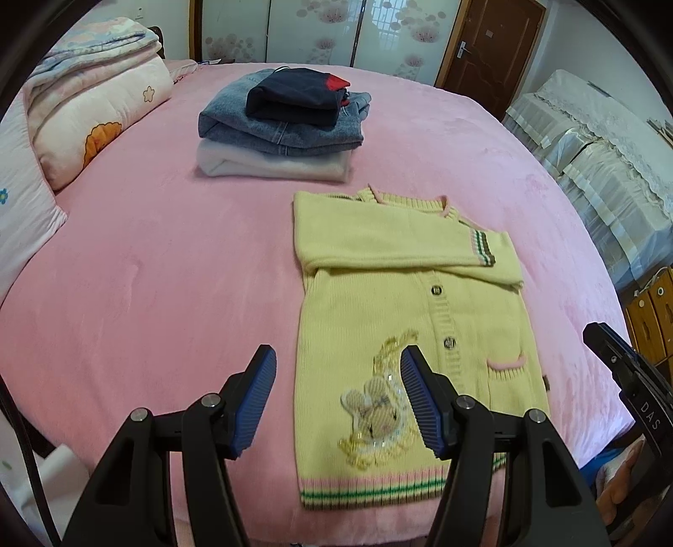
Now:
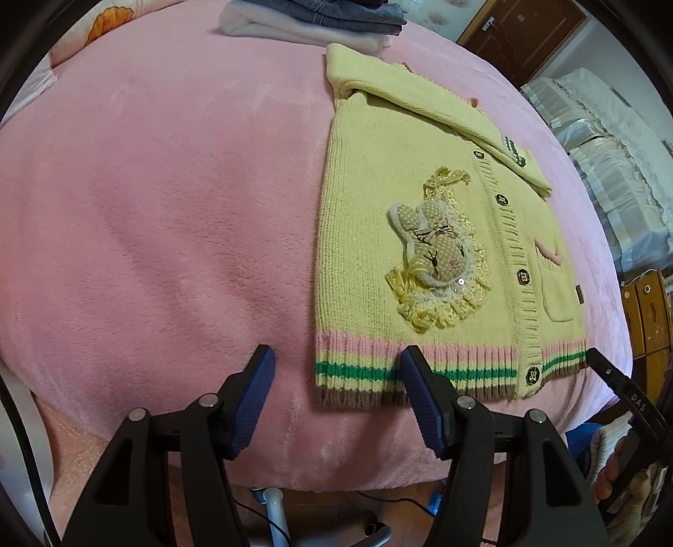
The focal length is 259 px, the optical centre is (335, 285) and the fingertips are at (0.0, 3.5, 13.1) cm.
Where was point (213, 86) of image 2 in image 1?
[205, 293]
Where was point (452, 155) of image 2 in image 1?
[407, 307]
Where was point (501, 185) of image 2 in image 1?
[458, 316]
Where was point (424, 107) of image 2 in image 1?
[382, 260]
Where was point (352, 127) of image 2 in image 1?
[315, 319]
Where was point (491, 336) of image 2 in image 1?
[420, 463]
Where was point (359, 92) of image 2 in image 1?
[322, 269]
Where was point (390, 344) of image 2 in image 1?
[342, 480]
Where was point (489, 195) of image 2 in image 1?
[437, 341]
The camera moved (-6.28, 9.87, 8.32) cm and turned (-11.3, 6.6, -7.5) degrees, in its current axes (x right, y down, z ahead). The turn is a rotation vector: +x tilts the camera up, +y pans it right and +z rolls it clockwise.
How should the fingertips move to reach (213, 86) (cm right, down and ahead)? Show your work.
In image 1: (205, 293)
Lens distortion: too large to triangulate
Estimated depth: about 15.3 cm
Right of the camera: about -10.3 cm
Down from the camera: about -17.0 cm
Offset = (right, down, depth) - fingertips = (-10.3, -17.0, 15.3) - (0.0, 3.5, 13.1) = (-10.3, -20.5, 2.2) cm
Between the fingers? no
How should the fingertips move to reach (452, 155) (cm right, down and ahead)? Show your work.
In image 1: (407, 307)
Lens distortion: too large to triangulate
Estimated depth: about 19.8 cm
Right of the camera: about 10.7 cm
Down from the camera: about -12.0 cm
Offset = (right, down, depth) - fingertips = (10.7, -12.0, 19.8) - (0.0, 3.5, 13.1) = (10.7, -15.5, 6.7) cm
Between the fingers? no
